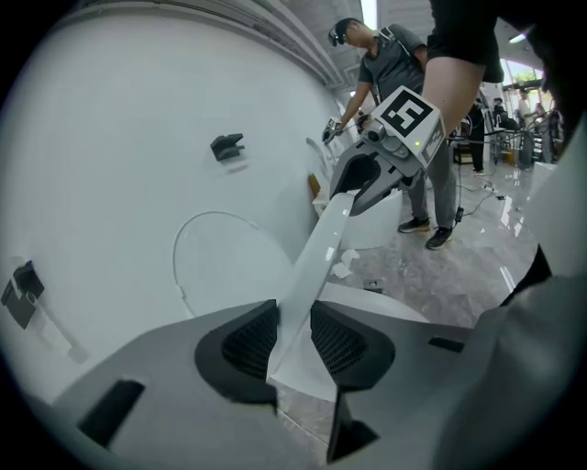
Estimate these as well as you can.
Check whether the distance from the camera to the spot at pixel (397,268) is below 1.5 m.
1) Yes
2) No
1

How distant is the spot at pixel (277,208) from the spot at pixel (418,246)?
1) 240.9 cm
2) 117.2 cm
2

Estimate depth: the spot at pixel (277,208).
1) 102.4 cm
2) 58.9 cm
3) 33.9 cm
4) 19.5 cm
1

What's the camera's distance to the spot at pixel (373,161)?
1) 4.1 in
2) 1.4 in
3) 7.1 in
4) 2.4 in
3

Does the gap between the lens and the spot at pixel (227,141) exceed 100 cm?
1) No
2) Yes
1

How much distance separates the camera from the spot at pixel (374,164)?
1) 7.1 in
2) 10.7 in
1

